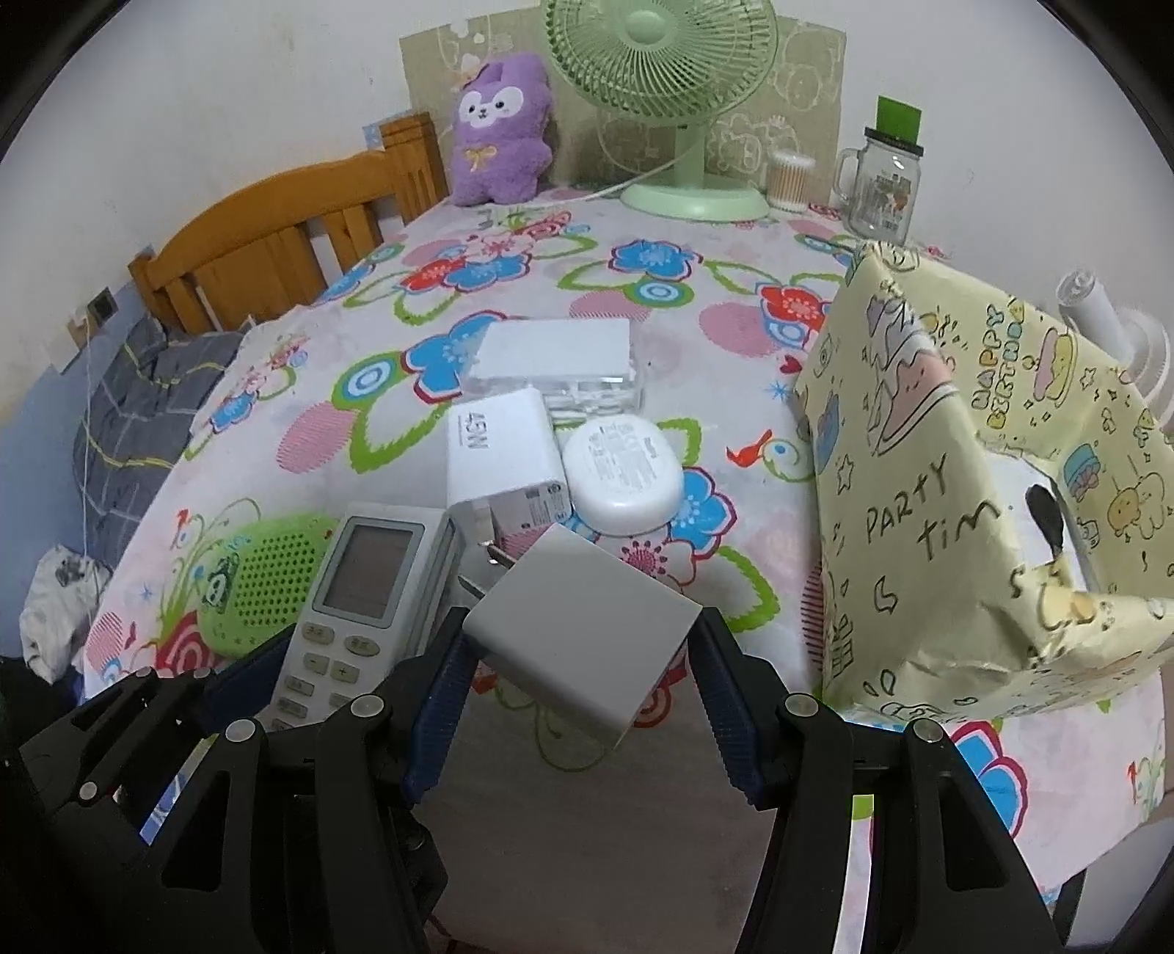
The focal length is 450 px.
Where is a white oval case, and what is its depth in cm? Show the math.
Pixel: (624, 470)
Edge pixels: (569, 487), (679, 462)
Size in pixels = sqrt((679 - 569)**2 + (487 - 462)**2) = 113 px
Physical size ~ 4.4 cm
Depth = focal length * physical size / size in pixels = 450 * 4.4 / 113 = 17.5 cm
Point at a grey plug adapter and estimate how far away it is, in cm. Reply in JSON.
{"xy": [584, 632], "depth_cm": 10.1}
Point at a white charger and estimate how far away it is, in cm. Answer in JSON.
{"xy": [507, 459], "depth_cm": 17.1}
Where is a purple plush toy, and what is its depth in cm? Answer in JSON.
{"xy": [500, 133], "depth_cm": 40.0}
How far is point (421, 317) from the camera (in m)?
0.301
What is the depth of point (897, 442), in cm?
9.8
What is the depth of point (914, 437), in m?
0.089
